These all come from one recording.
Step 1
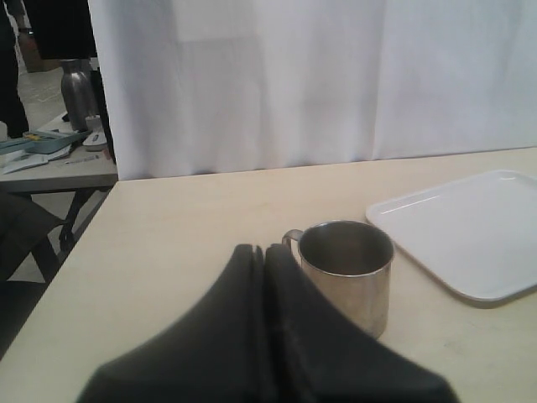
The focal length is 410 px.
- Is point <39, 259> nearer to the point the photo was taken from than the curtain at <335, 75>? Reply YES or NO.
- NO
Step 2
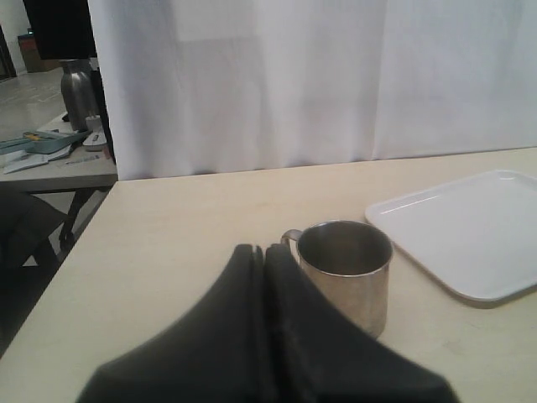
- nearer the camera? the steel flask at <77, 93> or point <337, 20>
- point <337, 20>
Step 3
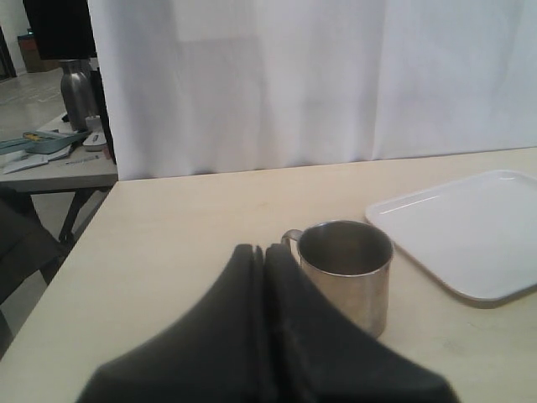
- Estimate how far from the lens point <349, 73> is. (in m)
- 0.613 meters
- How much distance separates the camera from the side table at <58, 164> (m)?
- 0.841 meters
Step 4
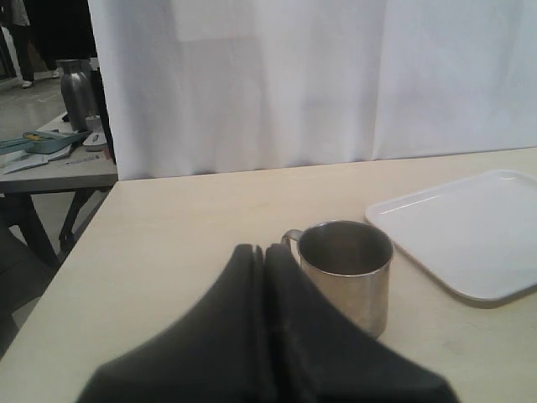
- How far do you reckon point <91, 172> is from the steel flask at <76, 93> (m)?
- 0.249 meters
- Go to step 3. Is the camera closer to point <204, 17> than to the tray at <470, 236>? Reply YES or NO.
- NO
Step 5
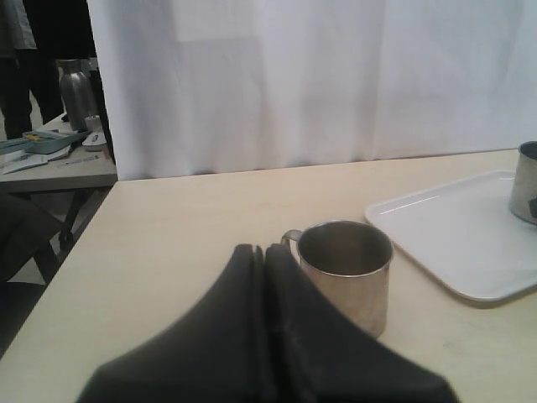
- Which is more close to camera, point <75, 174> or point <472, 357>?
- point <472, 357>
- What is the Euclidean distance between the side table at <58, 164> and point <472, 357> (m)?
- 0.793 meters
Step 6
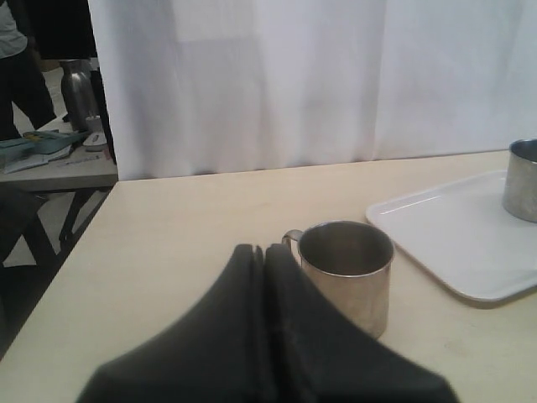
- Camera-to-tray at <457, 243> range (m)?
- 0.470 meters
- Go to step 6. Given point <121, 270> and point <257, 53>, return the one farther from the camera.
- point <257, 53>
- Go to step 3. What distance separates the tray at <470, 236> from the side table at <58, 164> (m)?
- 0.753 meters
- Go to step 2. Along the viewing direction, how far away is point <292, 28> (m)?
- 0.576 meters
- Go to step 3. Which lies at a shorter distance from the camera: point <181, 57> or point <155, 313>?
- point <155, 313>
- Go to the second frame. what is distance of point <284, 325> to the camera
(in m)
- 0.074 meters
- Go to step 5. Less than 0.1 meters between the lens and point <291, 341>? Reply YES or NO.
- YES
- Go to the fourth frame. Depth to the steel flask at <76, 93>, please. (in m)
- 0.931 meters
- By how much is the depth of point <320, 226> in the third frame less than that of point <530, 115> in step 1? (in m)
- 0.281 meters
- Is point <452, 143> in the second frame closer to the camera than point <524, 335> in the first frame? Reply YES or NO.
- NO
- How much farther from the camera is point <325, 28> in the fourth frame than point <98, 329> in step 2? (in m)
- 0.182 meters
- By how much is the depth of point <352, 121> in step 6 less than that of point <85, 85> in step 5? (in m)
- 0.278 meters
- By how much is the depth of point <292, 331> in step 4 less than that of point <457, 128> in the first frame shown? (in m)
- 0.591 meters
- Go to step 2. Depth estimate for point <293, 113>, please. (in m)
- 0.639 meters
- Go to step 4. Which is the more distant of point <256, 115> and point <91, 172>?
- point <91, 172>
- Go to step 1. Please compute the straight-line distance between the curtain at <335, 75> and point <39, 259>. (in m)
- 0.757 meters
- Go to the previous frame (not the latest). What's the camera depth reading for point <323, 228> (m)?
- 0.375 meters
